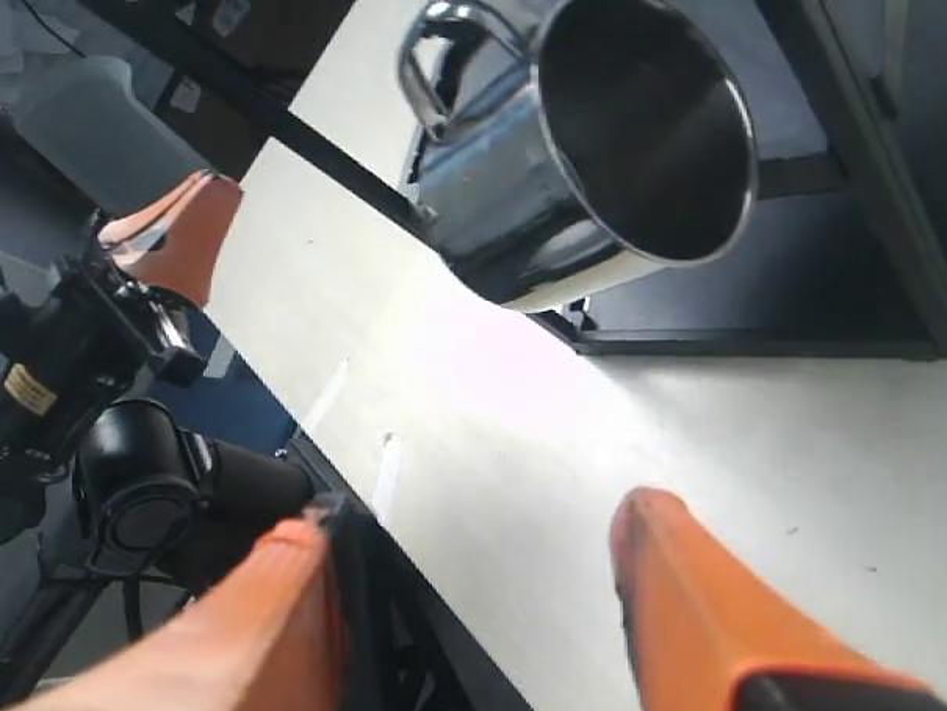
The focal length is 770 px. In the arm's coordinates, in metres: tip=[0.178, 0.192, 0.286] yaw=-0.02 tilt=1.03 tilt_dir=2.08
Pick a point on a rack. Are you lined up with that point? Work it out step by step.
Rack: at (877, 157)
Going straight down, the gripper lands at: (941, 679)
Error right in the picture ≈ 0.049 m (measured parallel to the ground, though from here the point appears left of the landing spot)
Error up in the picture ≈ 0.145 m
Picture right, in the arm's axes = (cos(yaw), sin(yaw)) = (cos(-0.02), sin(-0.02)) = (1.000, -0.020)
Picture up, in the arm's axes = (-sin(yaw), cos(yaw)) = (0.020, 1.000)
Move = error right × picture right + error up × picture up = 0.049 × (1.000, -0.020) + 0.145 × (0.020, 1.000) = (0.052, 0.144) m
Target = tip + move = (0.178, 0.192) + (0.052, 0.144) = (0.230, 0.336) m
Length of the move = √(0.052² + 0.144²) = 0.153 m
Lined up (within 0.02 m)? 0.153 ≥ 0.02, so no
